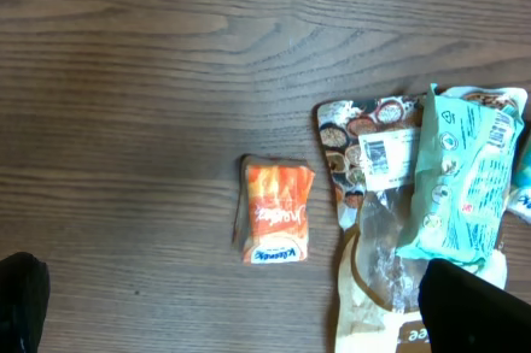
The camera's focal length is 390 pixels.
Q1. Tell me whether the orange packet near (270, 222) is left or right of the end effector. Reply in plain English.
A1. Relative to my fingers, the orange packet near (270, 222) is on my right.

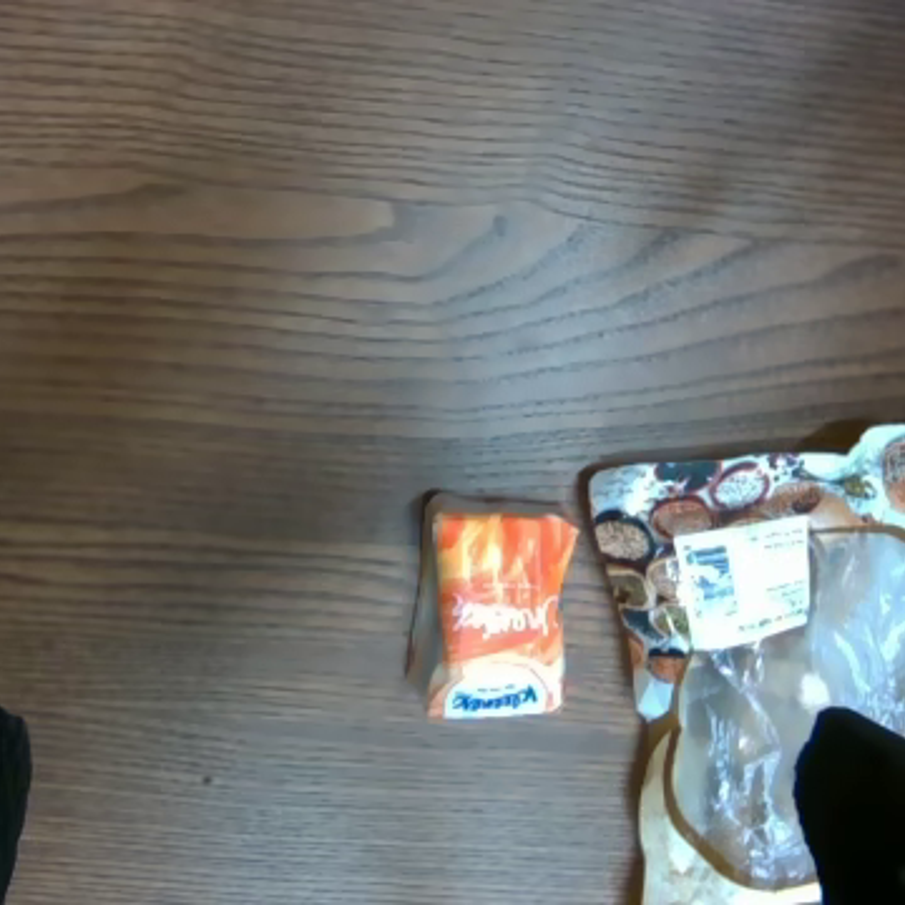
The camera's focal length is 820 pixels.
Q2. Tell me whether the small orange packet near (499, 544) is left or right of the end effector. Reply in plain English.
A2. Relative to my fingers, the small orange packet near (499, 544) is on my right.

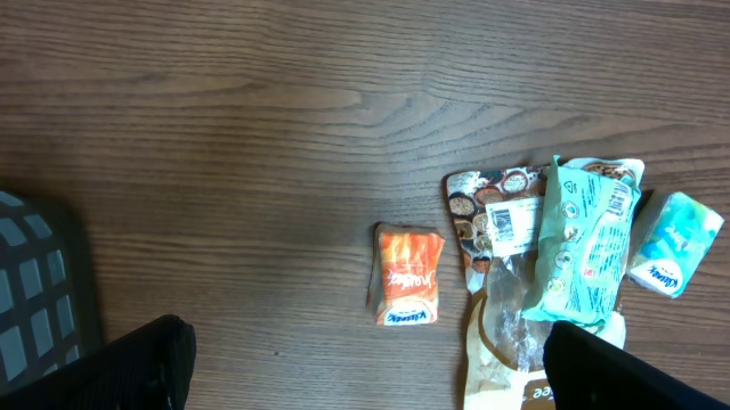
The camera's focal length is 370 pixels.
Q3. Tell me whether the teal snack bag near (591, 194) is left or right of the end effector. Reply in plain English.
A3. Relative to my fingers, the teal snack bag near (591, 194) is on my right.

